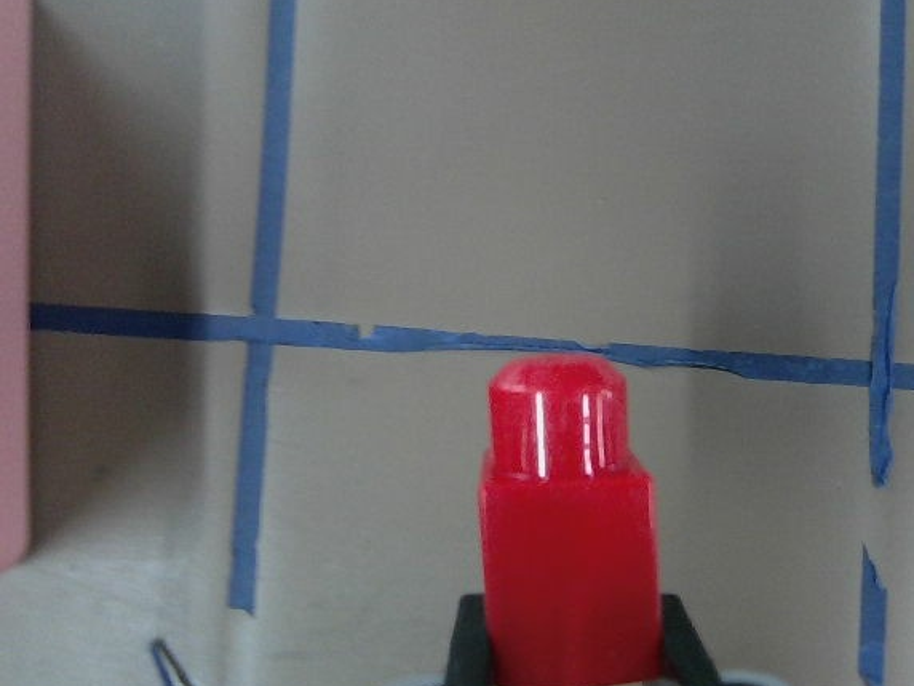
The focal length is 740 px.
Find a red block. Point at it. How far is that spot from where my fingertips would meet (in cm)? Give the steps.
Where the fingertips would meet: pixel (569, 642), depth ~ 16.0 cm
Red block: pixel (566, 494), depth ~ 12.8 cm
Forward = object depth - fingertip depth = 12.8 - 16.0 = -3.2 cm
Right of the fingertips ~ -0.3 cm
Down from the fingertips ~ -3.7 cm
Straight-line distance = sqrt(forward**2 + right**2 + down**2) = sqrt((-3.2)**2 + (-0.3)**2 + (-3.7)**2) = 4.9 cm
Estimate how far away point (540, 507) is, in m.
0.127
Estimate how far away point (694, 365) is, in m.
0.282
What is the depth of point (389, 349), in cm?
28.0
